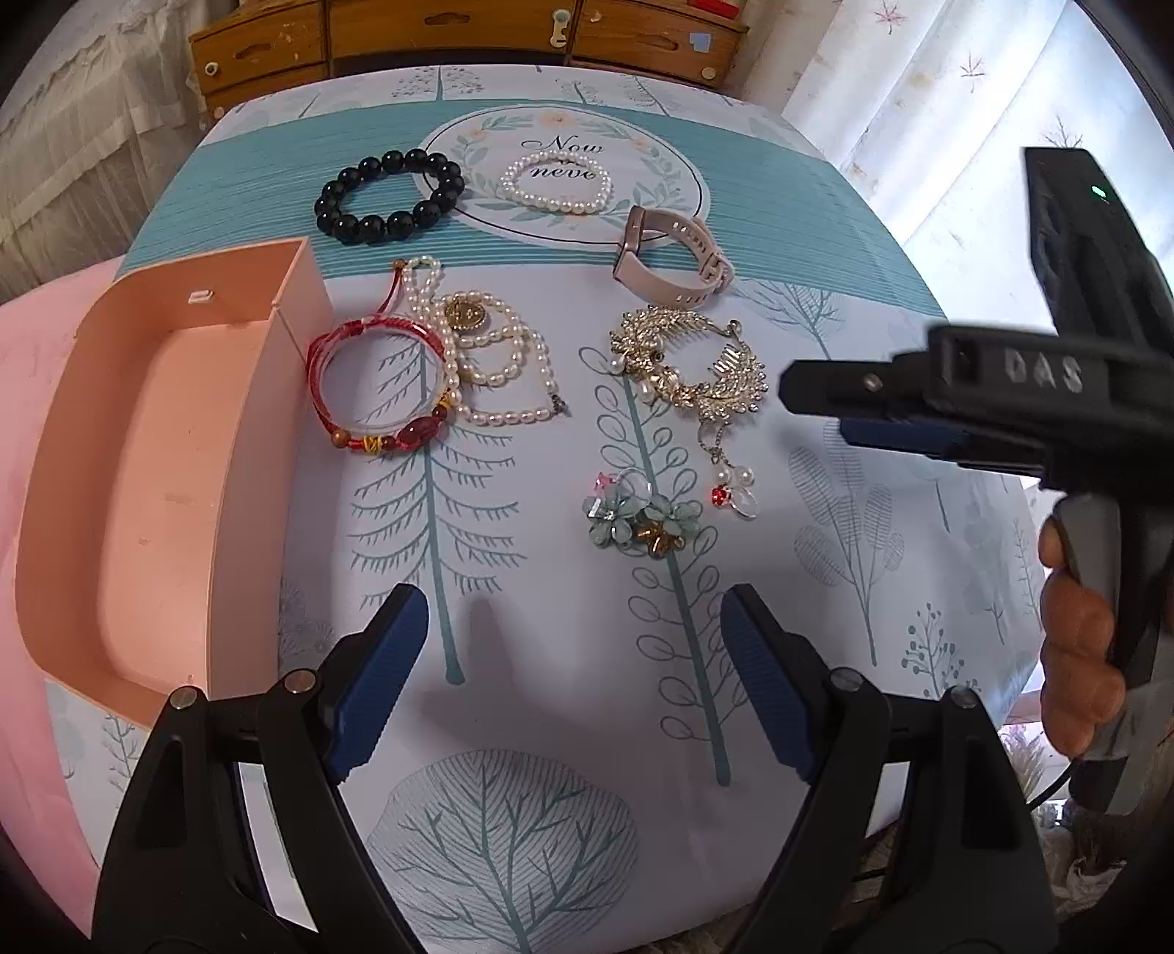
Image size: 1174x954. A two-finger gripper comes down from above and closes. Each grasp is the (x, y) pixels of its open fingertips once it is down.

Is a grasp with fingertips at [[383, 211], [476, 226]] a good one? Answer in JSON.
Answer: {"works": true}

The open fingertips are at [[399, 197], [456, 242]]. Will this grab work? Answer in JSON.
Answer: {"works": true}

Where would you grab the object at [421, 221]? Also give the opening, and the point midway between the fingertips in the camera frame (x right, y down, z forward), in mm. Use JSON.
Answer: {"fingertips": [[419, 192], [480, 183]], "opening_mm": 37, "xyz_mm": [-75, -164, 227]}

